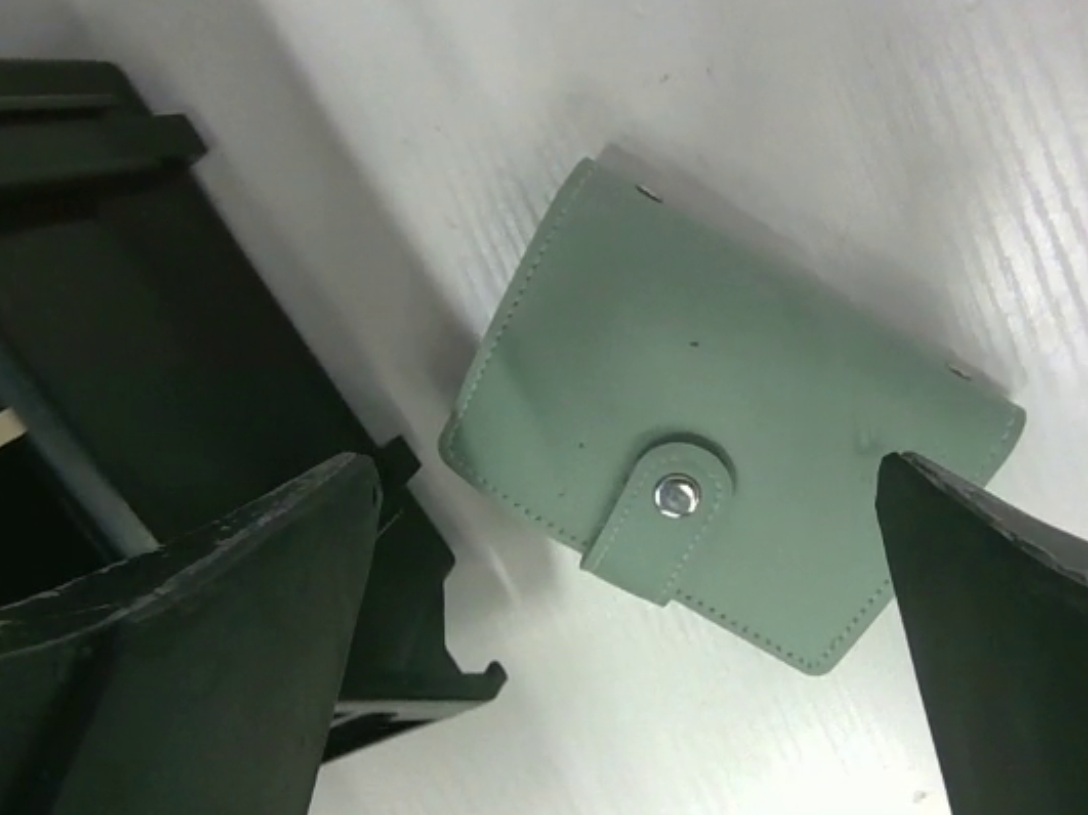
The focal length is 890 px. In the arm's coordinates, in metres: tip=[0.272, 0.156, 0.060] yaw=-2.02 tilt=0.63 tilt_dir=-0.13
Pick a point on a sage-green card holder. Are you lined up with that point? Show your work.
Sage-green card holder: pixel (689, 402)
Where the gripper would land, going straight down: (671, 391)
Offset right in the image ≈ 0.004 m
Offset up in the image ≈ -0.002 m
Image right, in the arm's axes = (cos(yaw), sin(yaw)) = (cos(-2.02), sin(-2.02)) = (-0.434, -0.901)
Image up, in the arm's axes = (-sin(yaw), cos(yaw)) = (0.901, -0.434)
Move = offset right × image right + offset up × image up = 0.004 × (-0.434, -0.901) + (-0.002) × (0.901, -0.434) = (-0.004, -0.003) m
Target = tip + move = (0.272, 0.156) + (-0.004, -0.003) = (0.268, 0.153) m
Length of the move = √((-0.004)² + (-0.003)²) = 0.005 m
Lined up (within 0.02 m)? 0.005 < 0.02, so yes
